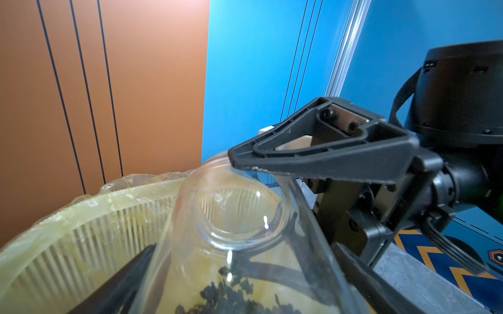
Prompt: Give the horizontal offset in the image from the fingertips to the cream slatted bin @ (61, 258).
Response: left 15.5 centimetres

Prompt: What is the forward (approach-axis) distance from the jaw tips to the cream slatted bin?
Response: 3.2 centimetres

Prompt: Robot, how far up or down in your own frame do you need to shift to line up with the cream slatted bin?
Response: down 5.3 centimetres

